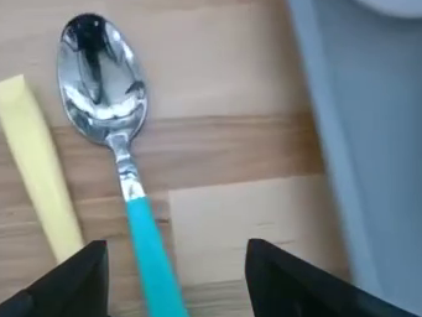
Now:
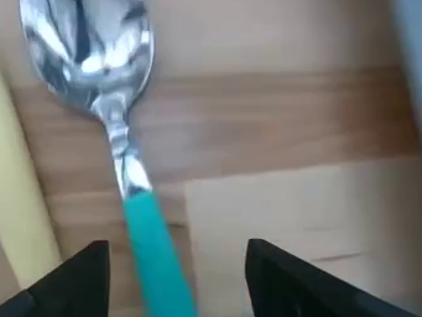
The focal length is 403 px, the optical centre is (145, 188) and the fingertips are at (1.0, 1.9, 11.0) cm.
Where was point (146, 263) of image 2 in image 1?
[141, 245]
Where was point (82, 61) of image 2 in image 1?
[99, 112]
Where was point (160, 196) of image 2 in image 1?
[151, 201]
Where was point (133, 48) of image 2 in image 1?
[133, 106]
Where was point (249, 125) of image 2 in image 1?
[213, 151]
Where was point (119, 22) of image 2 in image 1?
[124, 92]
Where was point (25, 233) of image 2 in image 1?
[60, 226]
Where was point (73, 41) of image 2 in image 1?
[93, 97]
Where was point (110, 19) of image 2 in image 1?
[119, 89]
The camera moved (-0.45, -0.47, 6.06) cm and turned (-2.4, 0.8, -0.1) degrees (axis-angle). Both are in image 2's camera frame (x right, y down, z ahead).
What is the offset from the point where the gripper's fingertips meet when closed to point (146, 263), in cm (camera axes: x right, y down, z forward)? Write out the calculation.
Match in image 1: (141, 245)
Lens distortion: small
With the camera's turn undone = (141, 245) rotated by (2.4, -0.8, 0.1) degrees = (135, 228)
Parallax in y = 228 - 263 = -35 px
Pixels from centre = 228 - 188 = 40 px
Depth = (focal length * move down - pixels from centre * move ahead) / parallax = (403 * (-0.47) - 40 * 6.06) / (-35) = (-189.41 - 242.4) / (-35) = -431.81 / (-35) = 12.3 cm
Right of the camera = (x - centre x) * depth / focal length = (146 - 145) * 12.3 / 403 = 0.0 cm
Down from the camera = (y - centre y) * depth / focal length = (263 - 188) * 12.3 / 403 = 2.3 cm
Offset = (right, down, depth) - fingertips = (0.0, 2.3, 12.3) - (1.0, 1.9, 11.0) = (-1.0, 0.4, 1.3) cm
Is that point where the fingertips would close? maybe
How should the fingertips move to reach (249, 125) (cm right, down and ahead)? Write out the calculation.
Match in image 1: (213, 151)
Lens distortion: small
With the camera's turn undone = (213, 151) rotated by (2.4, -0.8, 0.1) degrees = (208, 134)
Parallax in x = 208 - 249 = -41 px
Pixels from centre = 208 - 145 = 63 px
Depth = (focal length * move right - pixels from centre * move ahead) / parallax = (403 * (-0.45) - 63 * 6.06) / (-41) = (-181.35 - 381.78) / (-41) = -563.13 / (-41) = 13.7 cm
Right of the camera = (x - centre x) * depth / focal length = (249 - 145) * 13.7 / 403 = 3.5 cm
Down from the camera = (y - centre y) * depth / focal length = (125 - 188) * 13.7 / 403 = -2.1 cm
Offset = (right, down, depth) - fingertips = (3.5, -2.1, 13.7) - (1.0, 1.9, 11.0) = (2.5, -4.0, 2.7) cm
Is that point where the fingertips would close? no
